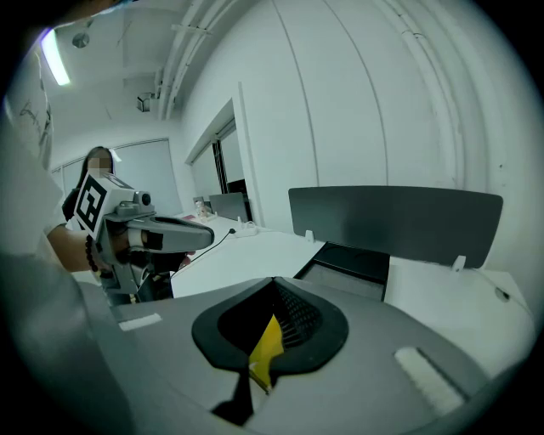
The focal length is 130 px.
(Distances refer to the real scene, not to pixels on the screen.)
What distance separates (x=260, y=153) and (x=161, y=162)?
101.33 inches

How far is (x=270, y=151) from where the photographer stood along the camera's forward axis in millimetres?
736

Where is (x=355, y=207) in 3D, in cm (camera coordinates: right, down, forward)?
(28.3, -2.5, 39.7)

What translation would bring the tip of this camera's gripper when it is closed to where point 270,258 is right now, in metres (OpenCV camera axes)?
(-0.004, 0.127, 0.407)

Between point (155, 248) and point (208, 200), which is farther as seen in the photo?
point (208, 200)

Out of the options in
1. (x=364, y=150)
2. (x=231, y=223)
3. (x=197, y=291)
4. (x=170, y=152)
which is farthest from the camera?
(x=170, y=152)

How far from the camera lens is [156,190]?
79.74 inches

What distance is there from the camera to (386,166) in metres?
0.373

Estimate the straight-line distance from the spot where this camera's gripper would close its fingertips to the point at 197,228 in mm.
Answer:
105

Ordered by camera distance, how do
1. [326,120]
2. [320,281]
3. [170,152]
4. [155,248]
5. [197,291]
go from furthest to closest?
[170,152], [326,120], [197,291], [320,281], [155,248]

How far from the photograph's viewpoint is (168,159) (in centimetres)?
208.2

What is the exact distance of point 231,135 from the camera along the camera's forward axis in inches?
48.96

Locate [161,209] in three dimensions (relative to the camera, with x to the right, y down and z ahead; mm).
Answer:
(-2265, -116, 2131)

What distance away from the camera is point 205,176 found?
1.930 m

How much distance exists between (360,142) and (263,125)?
22.33 inches

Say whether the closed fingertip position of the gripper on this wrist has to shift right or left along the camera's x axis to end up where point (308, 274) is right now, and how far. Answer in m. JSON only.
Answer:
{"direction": "right", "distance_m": 0.099}

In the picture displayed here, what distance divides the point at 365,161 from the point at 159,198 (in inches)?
123.27

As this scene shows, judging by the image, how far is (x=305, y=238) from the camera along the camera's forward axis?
62.5 centimetres

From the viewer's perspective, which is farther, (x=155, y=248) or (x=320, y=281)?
(x=320, y=281)

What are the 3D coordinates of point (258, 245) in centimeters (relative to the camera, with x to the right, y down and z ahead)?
(-7.3, 15.6, 63.4)

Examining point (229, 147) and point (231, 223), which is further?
point (229, 147)

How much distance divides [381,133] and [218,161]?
1.683 metres

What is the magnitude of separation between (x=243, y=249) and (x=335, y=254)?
1.430 ft

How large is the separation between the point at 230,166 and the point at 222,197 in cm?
47.7

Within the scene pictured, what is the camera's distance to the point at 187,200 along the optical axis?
2.425m

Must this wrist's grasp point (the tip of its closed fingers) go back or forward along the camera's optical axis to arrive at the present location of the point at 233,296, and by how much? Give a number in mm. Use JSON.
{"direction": "back", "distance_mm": 40}

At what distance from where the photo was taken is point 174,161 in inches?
84.91
